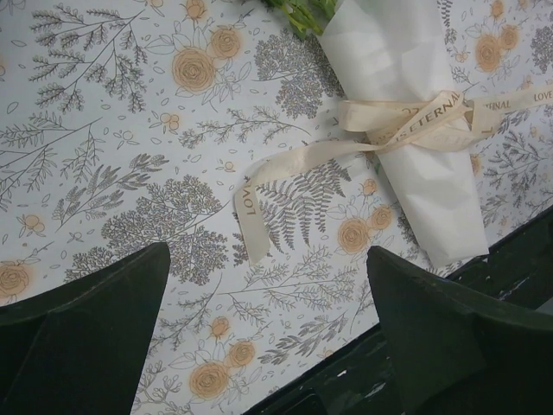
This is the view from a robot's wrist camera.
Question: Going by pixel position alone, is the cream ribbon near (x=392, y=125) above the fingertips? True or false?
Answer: True.

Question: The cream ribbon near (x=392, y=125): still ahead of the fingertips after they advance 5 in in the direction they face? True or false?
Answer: true

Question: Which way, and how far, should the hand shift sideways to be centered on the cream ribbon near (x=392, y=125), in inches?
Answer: Taken left-right from the claw, the cream ribbon near (x=392, y=125) is located 4.7 in to the right.

